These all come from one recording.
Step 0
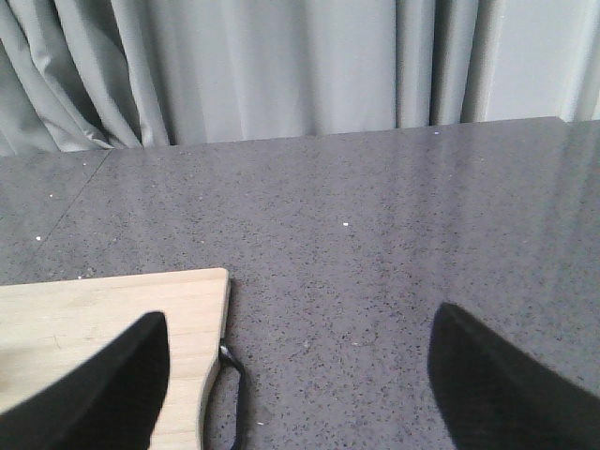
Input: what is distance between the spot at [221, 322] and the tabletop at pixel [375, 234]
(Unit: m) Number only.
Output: 0.191
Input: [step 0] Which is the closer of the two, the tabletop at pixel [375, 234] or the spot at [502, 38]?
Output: tabletop at pixel [375, 234]
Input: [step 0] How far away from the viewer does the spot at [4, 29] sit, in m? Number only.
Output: 0.587
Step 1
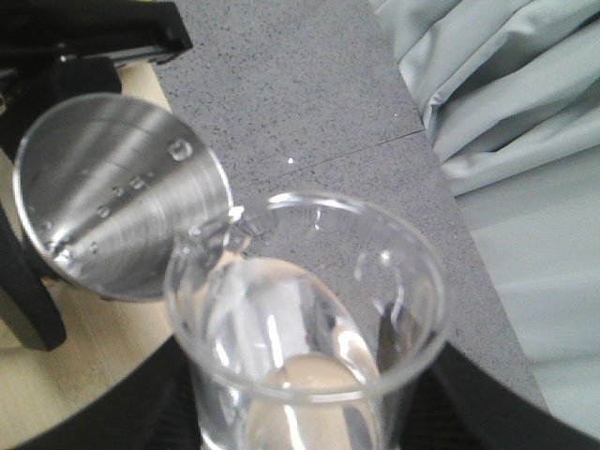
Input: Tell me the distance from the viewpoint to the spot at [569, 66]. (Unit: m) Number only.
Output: 0.409
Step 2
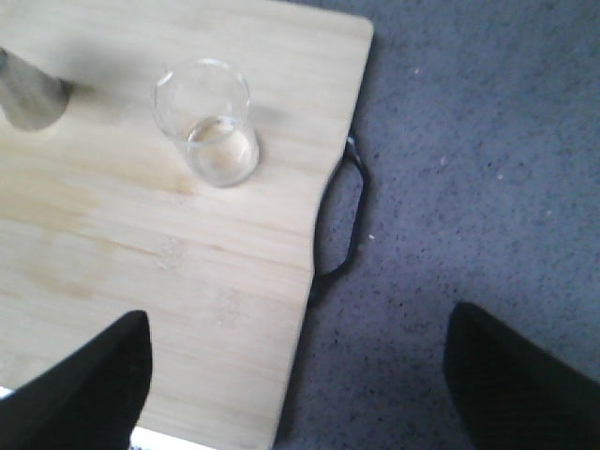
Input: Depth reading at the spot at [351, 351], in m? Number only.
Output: 0.267
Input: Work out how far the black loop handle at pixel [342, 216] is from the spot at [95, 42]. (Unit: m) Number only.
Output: 0.206
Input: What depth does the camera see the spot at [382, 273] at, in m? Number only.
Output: 0.281
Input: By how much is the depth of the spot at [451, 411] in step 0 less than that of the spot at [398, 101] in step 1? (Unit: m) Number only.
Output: 0.406
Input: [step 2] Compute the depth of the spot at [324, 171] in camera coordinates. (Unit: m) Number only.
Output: 0.284
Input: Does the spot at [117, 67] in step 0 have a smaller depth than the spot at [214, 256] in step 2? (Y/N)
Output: N
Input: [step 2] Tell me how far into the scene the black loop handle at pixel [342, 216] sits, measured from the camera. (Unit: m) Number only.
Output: 0.293
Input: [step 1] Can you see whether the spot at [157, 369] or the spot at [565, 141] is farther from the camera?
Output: spot at [565, 141]
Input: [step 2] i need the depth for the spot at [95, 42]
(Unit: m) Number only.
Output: 0.316
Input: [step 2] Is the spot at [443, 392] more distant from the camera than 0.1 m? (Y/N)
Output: Y
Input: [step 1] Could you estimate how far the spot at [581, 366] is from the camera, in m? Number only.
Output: 0.510
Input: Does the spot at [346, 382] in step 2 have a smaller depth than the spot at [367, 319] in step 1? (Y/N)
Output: N
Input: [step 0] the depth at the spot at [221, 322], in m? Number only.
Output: 0.362
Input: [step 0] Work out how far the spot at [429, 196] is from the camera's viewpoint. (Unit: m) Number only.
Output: 0.532
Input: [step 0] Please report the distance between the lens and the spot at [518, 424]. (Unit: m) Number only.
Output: 0.074
